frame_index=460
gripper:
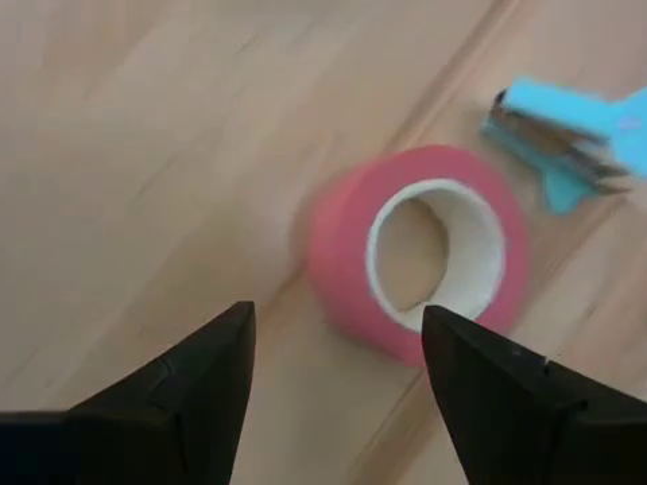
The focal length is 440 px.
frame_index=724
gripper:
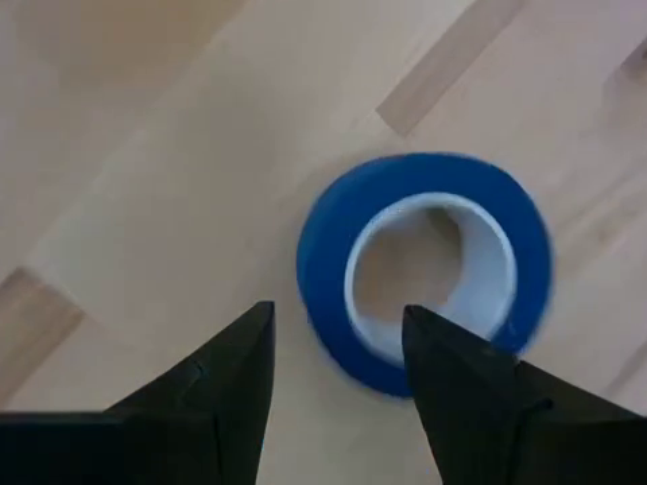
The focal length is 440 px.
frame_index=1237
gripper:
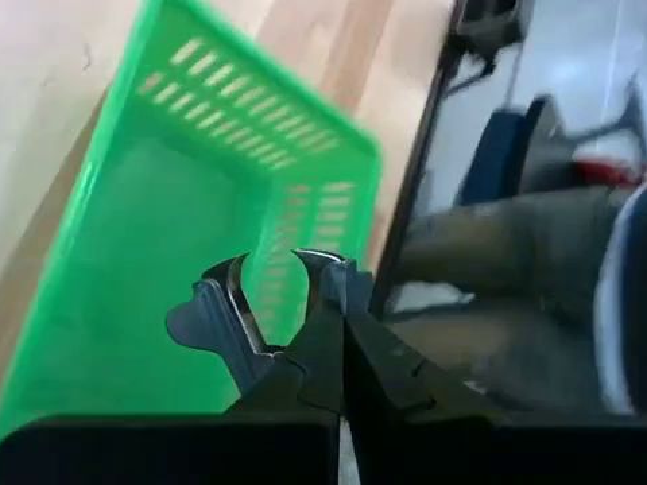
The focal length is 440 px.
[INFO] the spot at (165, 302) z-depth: 21 centimetres.
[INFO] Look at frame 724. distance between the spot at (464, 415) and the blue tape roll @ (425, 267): 7 centimetres.
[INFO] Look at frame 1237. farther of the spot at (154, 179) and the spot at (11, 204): The spot at (154, 179).
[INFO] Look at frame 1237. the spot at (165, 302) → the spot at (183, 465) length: 19 centimetres.
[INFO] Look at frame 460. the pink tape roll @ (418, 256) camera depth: 17 centimetres.
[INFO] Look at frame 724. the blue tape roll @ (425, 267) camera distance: 14 centimetres.
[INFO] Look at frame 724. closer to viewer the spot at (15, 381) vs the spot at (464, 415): The spot at (464, 415).
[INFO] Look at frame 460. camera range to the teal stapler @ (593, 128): 14 centimetres.
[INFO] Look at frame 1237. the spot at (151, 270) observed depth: 20 centimetres.
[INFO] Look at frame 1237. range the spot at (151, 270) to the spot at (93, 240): 3 centimetres.
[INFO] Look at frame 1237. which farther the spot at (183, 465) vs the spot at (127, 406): The spot at (127, 406).
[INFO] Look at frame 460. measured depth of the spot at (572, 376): 7 centimetres.
